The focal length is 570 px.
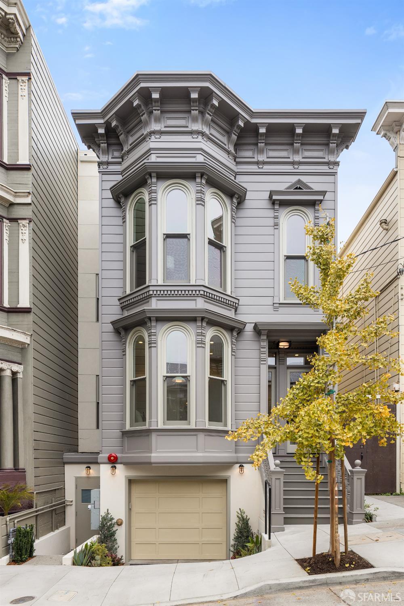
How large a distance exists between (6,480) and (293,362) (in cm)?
764

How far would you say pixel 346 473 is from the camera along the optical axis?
12047 millimetres

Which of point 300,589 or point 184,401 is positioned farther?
point 184,401

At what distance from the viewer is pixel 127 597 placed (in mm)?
8352

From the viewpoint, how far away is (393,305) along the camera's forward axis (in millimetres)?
16156

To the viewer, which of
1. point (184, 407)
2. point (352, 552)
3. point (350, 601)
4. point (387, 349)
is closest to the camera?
point (350, 601)

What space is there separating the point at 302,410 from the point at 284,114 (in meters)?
8.63

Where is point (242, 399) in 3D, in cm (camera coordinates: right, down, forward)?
(97, 233, 1377)

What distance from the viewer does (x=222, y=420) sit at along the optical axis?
13.4 metres

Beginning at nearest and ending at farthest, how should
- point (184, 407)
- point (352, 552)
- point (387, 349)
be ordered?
point (352, 552) → point (184, 407) → point (387, 349)

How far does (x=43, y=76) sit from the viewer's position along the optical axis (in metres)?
15.1

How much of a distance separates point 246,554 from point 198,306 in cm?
533

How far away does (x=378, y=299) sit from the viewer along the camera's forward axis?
17922mm

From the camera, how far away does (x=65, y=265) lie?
17.3 m

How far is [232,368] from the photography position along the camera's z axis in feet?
44.8

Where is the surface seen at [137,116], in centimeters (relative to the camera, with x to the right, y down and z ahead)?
(-156, -455, 1390)

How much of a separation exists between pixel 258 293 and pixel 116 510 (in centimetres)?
610

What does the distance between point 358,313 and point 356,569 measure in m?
3.83

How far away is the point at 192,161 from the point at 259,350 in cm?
484

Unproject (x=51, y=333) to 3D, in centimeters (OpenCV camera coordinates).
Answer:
(-400, 80, 1512)

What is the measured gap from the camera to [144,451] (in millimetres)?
12711

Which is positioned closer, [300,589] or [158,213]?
[300,589]
